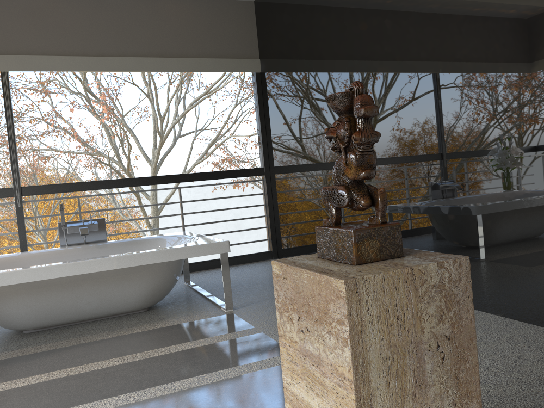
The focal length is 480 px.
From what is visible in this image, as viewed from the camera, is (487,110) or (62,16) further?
(62,16)

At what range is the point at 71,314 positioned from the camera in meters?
3.38

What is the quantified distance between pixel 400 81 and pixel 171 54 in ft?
9.19

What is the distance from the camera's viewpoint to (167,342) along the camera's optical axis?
2874 millimetres

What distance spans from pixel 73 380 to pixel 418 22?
292 centimetres

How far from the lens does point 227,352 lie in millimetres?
2593

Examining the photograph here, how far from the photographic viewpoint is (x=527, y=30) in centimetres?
241

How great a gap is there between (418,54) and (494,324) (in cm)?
174

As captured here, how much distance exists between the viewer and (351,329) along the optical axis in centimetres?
85

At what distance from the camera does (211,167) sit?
725 centimetres

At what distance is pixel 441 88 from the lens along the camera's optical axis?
300cm

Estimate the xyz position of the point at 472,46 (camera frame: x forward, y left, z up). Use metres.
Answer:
(2.74, -1.14, 0.90)

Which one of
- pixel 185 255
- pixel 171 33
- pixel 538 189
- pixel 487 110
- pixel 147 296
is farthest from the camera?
pixel 171 33

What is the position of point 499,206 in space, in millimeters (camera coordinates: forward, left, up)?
(2693, -1268, -17)

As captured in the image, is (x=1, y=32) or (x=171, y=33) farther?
(x=171, y=33)

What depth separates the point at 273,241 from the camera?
18.5 feet

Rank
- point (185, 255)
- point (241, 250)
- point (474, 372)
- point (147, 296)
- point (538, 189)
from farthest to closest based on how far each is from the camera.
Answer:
point (241, 250) > point (147, 296) > point (185, 255) > point (538, 189) > point (474, 372)

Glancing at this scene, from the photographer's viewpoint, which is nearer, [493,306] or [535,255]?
[535,255]

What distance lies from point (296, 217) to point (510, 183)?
2.71 m

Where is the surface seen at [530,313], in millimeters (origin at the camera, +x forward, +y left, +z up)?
(2579, -1380, -582)

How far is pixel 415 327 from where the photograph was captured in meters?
0.90

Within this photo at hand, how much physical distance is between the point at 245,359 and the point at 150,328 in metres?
0.99

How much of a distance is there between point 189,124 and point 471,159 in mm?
5044
